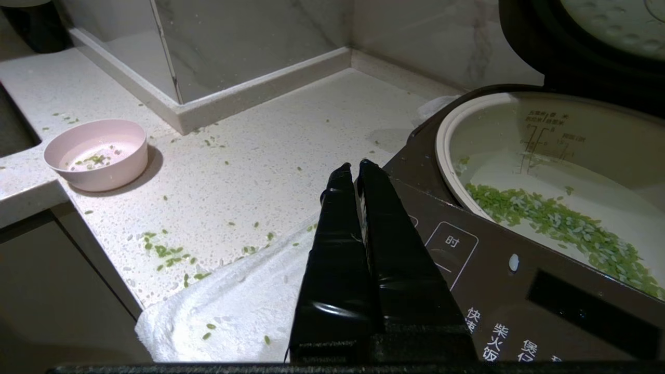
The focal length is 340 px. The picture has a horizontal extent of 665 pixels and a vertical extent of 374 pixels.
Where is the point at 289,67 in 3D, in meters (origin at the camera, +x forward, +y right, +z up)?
(0.670, -0.088, 0.248)

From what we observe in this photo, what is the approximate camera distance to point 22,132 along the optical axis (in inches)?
31.26

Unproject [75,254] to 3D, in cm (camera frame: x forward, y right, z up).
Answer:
(55.8, -42.8, -10.2)

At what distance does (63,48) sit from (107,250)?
662mm

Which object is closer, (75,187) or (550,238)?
(550,238)

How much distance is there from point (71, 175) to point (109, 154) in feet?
0.250

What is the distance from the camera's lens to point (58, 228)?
0.514 metres

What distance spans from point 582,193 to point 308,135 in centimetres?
38.9

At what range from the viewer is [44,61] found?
0.730m

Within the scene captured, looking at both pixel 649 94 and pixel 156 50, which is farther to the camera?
pixel 156 50

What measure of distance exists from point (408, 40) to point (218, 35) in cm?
36.8

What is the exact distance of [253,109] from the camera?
0.629 metres

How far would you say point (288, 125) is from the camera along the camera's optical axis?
1.944 ft

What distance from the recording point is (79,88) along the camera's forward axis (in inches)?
25.64

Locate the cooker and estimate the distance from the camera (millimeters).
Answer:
[493, 270], 149 millimeters

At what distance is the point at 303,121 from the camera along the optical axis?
23.90 inches

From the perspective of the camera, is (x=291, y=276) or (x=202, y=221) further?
(x=202, y=221)

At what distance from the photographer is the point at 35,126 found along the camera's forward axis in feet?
1.818
